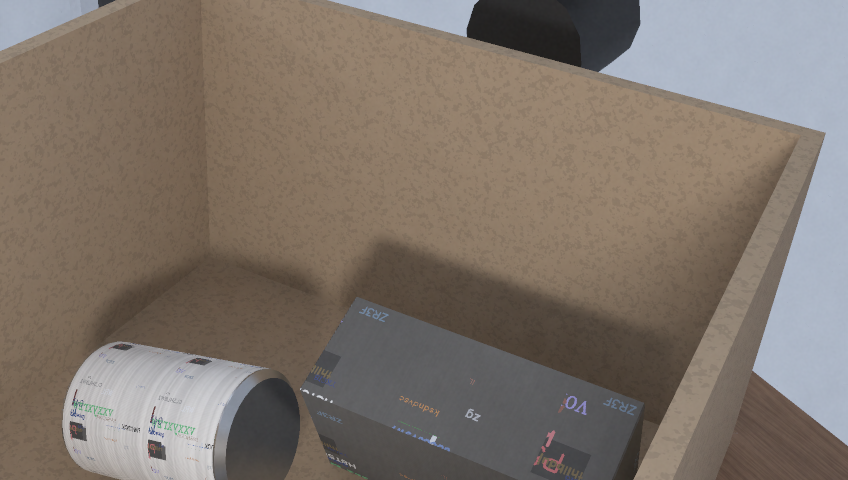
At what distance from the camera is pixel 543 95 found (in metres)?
0.623

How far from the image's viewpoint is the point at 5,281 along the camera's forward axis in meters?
0.619

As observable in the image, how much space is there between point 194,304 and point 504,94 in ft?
0.903

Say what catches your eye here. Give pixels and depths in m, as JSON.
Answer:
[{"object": "can", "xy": [178, 416], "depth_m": 0.553}]

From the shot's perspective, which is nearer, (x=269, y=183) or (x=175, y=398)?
(x=175, y=398)

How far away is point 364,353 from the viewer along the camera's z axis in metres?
0.582

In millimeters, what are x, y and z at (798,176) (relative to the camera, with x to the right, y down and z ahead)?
(180, -31, 527)

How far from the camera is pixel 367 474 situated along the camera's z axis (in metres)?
0.629

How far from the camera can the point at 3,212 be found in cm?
60.1

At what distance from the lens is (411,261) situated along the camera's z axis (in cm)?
72.5

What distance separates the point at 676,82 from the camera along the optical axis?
3.388 m

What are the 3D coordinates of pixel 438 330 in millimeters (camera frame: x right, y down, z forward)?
(8, 48, 585)

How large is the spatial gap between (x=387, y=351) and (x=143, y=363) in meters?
0.130

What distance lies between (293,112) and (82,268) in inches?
6.50

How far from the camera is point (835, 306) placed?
2.434m

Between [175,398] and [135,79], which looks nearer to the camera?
[175,398]

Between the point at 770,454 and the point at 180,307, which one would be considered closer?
the point at 770,454

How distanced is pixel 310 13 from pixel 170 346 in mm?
237
